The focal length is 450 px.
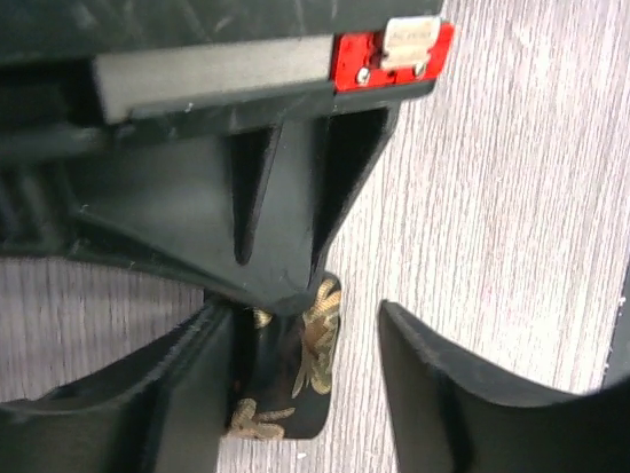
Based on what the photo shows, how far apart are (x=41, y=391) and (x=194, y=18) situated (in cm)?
13.9

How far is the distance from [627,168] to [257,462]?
0.22 m

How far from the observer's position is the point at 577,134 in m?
0.20

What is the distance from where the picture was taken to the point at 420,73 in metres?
0.07

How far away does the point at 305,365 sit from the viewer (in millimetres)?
142

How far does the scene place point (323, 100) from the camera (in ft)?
0.21

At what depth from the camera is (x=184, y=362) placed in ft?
0.30

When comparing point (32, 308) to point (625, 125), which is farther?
point (625, 125)

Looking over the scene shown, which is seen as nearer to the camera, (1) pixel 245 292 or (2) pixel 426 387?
(2) pixel 426 387

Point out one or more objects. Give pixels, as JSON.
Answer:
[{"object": "floral tie", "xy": [300, 370]}]

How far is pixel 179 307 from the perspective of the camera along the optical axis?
0.497 feet

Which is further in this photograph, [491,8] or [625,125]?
[625,125]

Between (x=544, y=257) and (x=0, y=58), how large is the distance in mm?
216

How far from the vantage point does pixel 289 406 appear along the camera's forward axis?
0.14 meters

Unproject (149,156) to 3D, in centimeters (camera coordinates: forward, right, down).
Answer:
(7.8, -2.9, -1.4)

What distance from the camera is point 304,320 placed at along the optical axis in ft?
0.46

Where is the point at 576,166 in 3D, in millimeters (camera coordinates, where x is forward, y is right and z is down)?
(205, 120, -32)

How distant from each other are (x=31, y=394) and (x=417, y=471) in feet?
0.39
